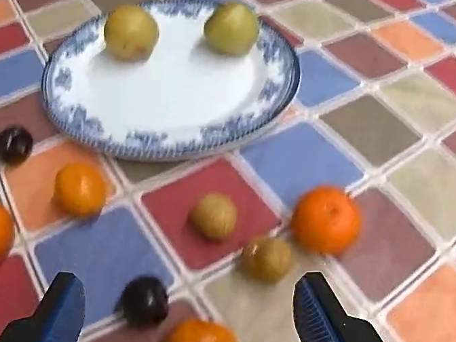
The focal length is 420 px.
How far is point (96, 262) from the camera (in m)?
0.24
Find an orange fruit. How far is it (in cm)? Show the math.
Pixel: (327, 222)
Opposite edges: (300, 246), (349, 197)
Span in pixels = sqrt((349 - 300)^2 + (246 - 197)^2) = 69 px
True span ≈ 4.0 cm
Depth = focal length * true span / span in pixels = 420 * 4.0 / 69 = 24.3 cm
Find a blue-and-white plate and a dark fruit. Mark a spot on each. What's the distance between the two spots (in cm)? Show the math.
Blue-and-white plate: pixel (188, 102), depth ≈ 32.7 cm
Dark fruit: pixel (142, 301), depth ≈ 20.5 cm
Gap in the image plane ≈ 12.1 cm
Depth gap = 32.7 - 20.5 = 12.2 cm
Total distance = sqrt(gap in the image plane^2 + depth gap^2) = sqrt(12.1^2 + 12.2^2) = 17.2 cm
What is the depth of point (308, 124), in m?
0.31
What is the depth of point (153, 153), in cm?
27.8
